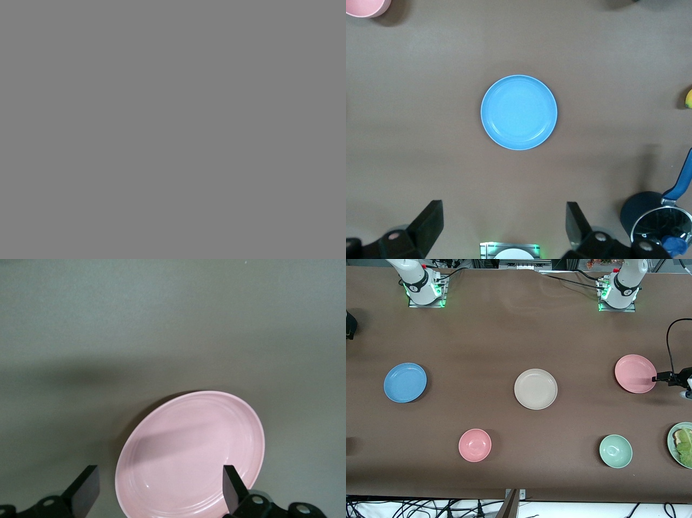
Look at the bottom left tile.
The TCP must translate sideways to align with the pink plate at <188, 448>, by 28 millimetres right.
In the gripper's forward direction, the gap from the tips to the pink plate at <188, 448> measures 103 millimetres.
